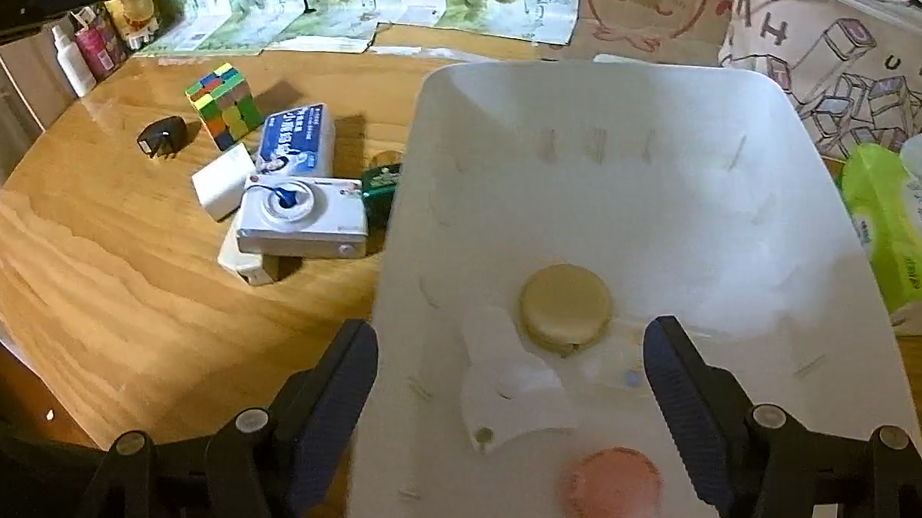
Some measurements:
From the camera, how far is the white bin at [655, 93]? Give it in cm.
29.8 cm.
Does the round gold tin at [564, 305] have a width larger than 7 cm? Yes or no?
No.
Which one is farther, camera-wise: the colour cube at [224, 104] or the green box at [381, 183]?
The colour cube.
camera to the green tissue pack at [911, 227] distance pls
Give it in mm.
219 mm.
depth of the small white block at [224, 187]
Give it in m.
0.316 m.
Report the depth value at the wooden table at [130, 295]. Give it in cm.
28.0 cm.
